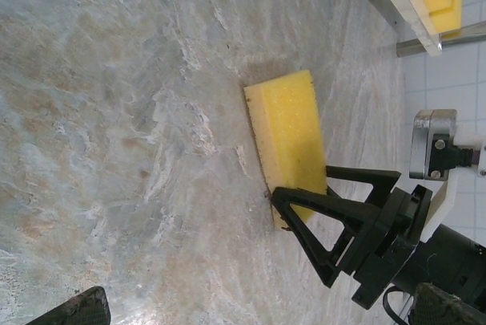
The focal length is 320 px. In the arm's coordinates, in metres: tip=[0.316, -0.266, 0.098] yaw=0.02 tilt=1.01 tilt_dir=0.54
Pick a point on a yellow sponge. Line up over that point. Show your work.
Yellow sponge: at (282, 103)
Going straight down, the gripper lands at: (106, 259)
Offset right in the image ≈ 0.119 m
Offset up in the image ≈ 0.091 m
Image right, in the arm's axes = (cos(yaw), sin(yaw)) = (cos(0.02), sin(0.02)) = (1.000, 0.020)
Image up, in the arm's axes = (-sin(yaw), cos(yaw)) = (-0.020, 1.000)
Move = offset right × image right + offset up × image up = 0.119 × (1.000, 0.020) + 0.091 × (-0.020, 1.000) = (0.117, 0.093) m
Goal = tip + move = (0.316, -0.266) + (0.117, 0.093) = (0.433, -0.173) m
Length of the move = √(0.117² + 0.093²) = 0.149 m
Lined up already (within 0.02 m)? 0.149 ≥ 0.02, so no
